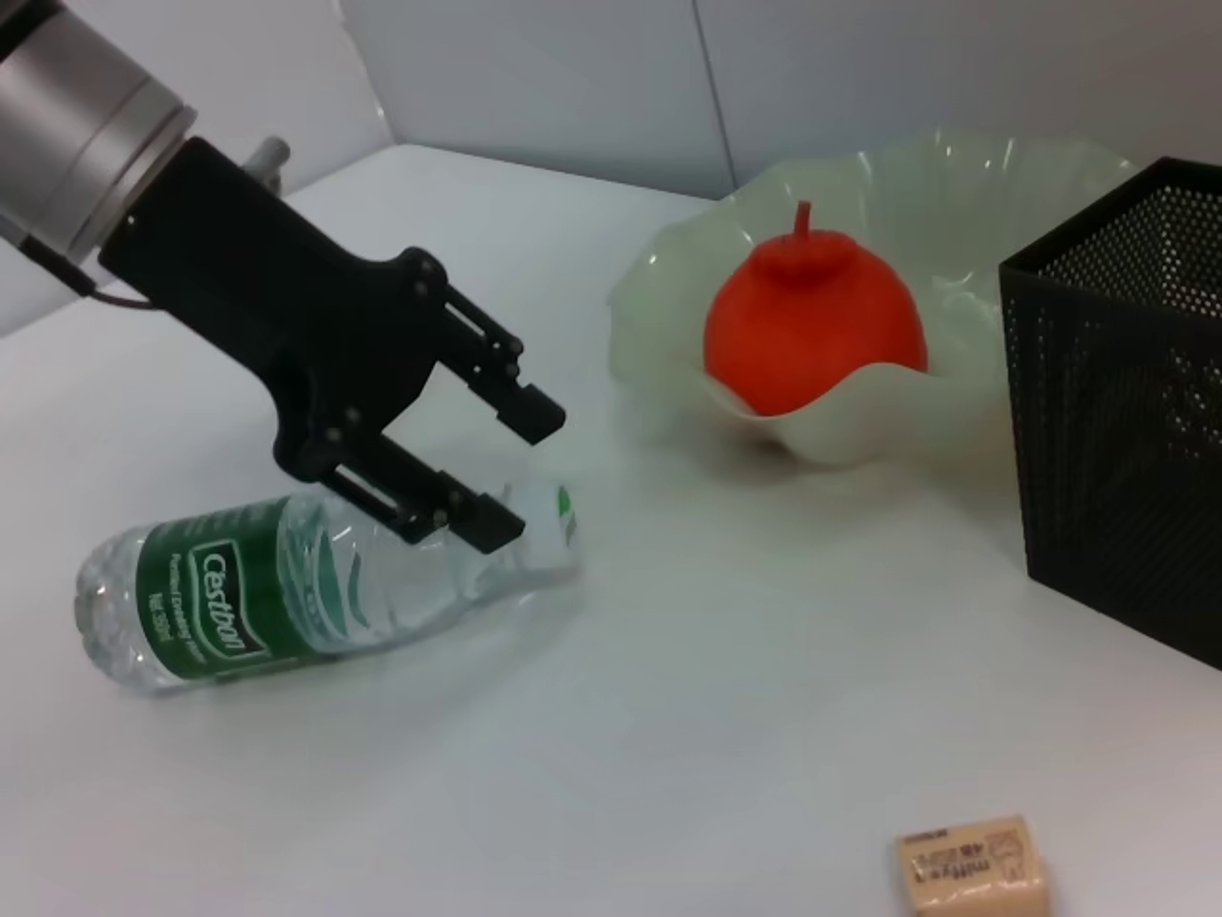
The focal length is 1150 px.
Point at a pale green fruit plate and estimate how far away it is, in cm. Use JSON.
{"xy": [955, 161], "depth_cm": 51.1}
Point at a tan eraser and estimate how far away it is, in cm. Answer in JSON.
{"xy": [972, 866], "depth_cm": 27.7}
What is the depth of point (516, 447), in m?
0.52
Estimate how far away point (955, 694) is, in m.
0.34
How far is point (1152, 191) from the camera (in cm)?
32.8
